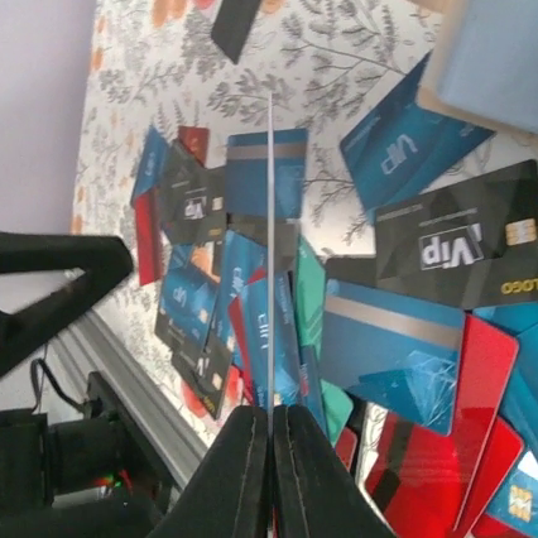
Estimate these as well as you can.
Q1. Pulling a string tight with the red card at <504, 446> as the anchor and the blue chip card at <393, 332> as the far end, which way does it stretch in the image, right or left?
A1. left

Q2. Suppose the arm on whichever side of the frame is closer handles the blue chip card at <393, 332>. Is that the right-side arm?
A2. yes

